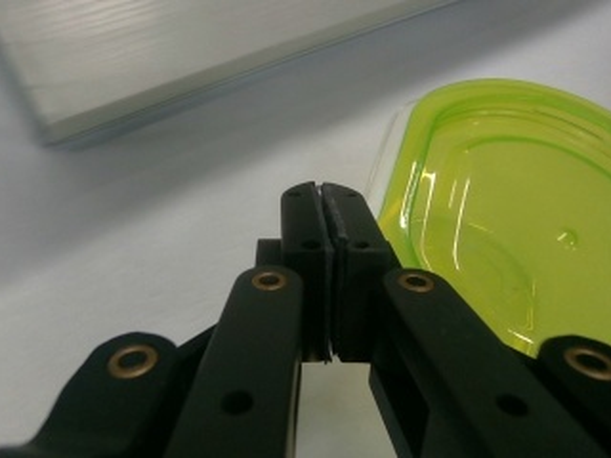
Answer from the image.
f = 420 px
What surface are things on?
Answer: They are on a plain white or light grey surface.
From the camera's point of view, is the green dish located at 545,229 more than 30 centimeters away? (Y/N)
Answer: N
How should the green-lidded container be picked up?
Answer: Open the jaws and grip its edge gently.
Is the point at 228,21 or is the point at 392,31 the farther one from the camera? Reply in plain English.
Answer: That would be the point at 392,31.
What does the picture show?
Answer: A closed black robot gripper is above a white surface, with a container with a translucent green lid on the right and part of a pale, flat object at the top left.
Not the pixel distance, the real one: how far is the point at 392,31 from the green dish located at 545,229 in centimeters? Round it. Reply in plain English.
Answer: roughly 13 centimeters
